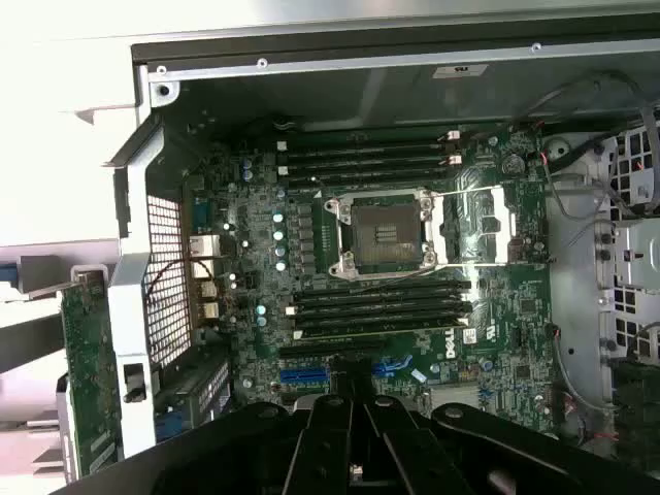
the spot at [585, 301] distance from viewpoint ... 37 cm
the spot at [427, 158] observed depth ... 35 cm
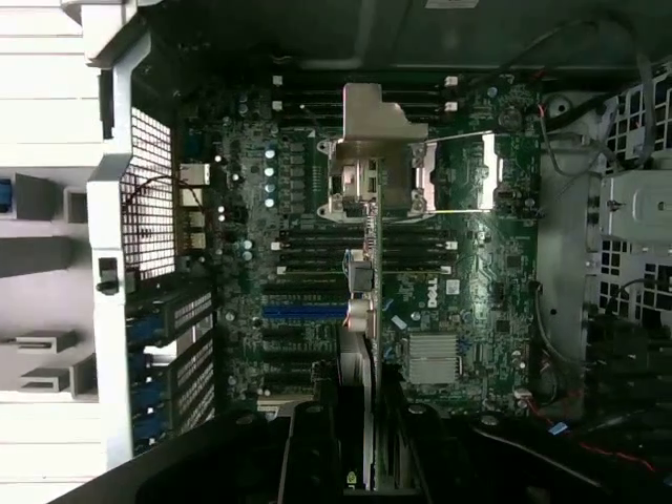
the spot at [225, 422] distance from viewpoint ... 10 cm
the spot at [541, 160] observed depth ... 36 cm
